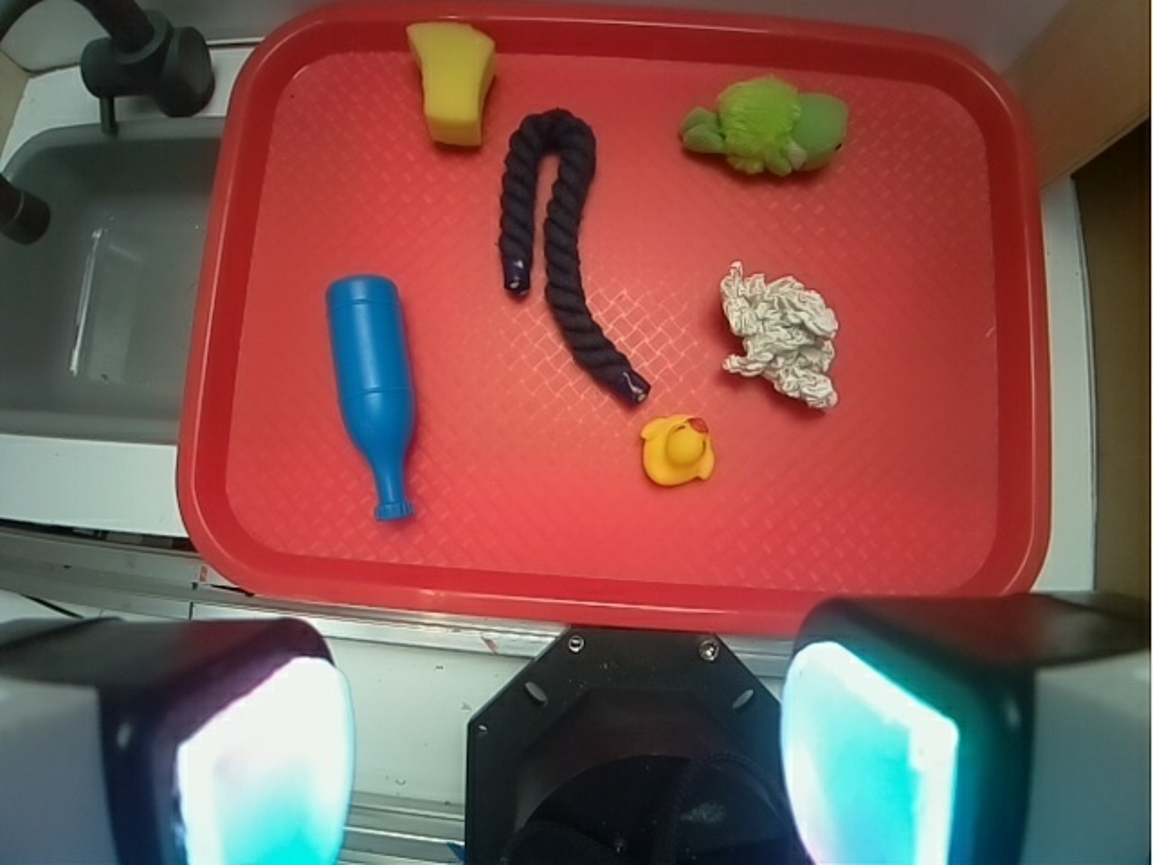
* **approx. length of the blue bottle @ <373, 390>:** 113 mm
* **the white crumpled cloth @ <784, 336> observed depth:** 260 mm
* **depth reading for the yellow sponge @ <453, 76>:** 285 mm
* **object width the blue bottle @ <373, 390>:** 34 mm
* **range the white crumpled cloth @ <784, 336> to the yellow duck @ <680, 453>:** 70 mm
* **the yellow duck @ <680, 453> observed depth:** 277 mm
